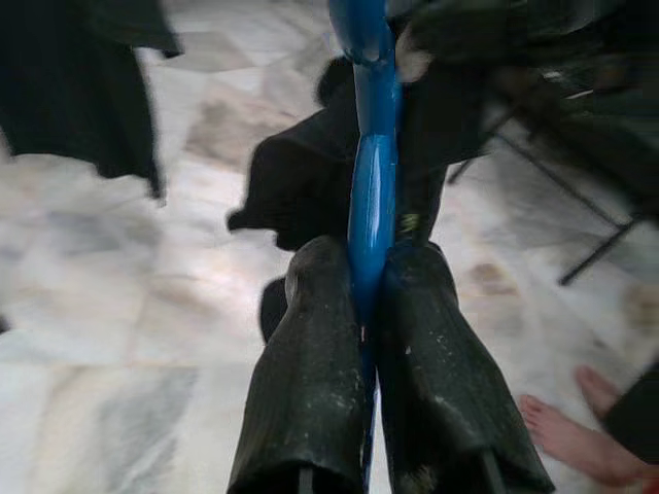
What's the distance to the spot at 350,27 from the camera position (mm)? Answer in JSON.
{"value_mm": 75}
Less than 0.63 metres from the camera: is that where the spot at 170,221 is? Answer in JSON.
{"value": false}
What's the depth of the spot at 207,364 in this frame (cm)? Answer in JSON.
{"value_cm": 79.9}
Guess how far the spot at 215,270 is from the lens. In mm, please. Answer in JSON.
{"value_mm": 903}
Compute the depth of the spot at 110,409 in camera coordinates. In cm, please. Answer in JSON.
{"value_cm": 72.9}
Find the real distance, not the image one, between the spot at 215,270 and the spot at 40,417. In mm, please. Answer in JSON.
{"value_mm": 399}
